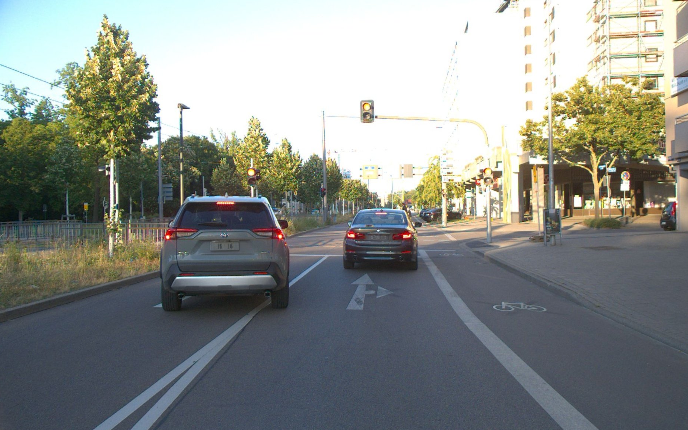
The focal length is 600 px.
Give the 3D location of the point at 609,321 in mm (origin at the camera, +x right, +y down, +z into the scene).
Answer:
(3536, 1356, 7933)

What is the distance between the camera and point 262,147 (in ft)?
116

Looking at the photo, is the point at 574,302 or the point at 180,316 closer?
the point at 180,316

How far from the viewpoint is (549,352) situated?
636cm

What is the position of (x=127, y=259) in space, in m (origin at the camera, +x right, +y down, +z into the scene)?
(-5.26, 1.03, 14.64)

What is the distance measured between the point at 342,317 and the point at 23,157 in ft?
227

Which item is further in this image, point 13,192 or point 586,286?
point 13,192

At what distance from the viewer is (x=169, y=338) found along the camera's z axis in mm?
6926

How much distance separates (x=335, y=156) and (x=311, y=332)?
6614 centimetres

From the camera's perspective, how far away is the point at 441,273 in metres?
13.7

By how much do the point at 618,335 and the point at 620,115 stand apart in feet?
129

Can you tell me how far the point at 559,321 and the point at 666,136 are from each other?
22.8m

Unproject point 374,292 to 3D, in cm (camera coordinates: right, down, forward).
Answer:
(55, 131, 1057)

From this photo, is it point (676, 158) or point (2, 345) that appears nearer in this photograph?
point (2, 345)

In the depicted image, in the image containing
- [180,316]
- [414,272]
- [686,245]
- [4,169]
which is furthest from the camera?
[4,169]

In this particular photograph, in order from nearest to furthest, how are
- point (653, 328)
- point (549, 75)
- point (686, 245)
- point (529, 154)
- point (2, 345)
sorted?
point (2, 345), point (653, 328), point (686, 245), point (549, 75), point (529, 154)

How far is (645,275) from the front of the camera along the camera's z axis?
1129cm

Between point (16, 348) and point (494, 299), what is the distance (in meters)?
6.85

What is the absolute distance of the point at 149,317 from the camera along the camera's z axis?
326 inches

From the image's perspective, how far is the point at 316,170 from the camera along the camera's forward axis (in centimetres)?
5478

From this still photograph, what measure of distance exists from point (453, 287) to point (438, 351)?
5198 mm

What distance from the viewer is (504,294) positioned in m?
10.5

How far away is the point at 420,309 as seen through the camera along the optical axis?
8974mm
